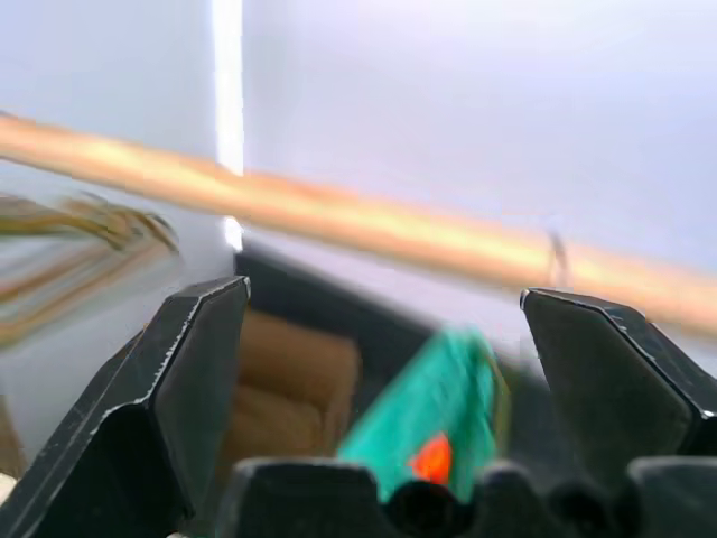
estimated depth of the point at x=296, y=475 - 5.3 centimeters
the point at x=615, y=364 distance to camera - 7.3 centimeters
measured depth of the point at x=650, y=340 - 7.1 centimeters
the point at x=188, y=299 depth (from camera) - 7.8 centimeters
estimated depth of the point at x=164, y=322 - 7.2 centimeters
point-to-point distance the point at x=437, y=511–the point at x=296, y=475 - 2.2 centimeters
farther target (the point at x=437, y=511, the point at x=584, y=339) - the point at x=584, y=339
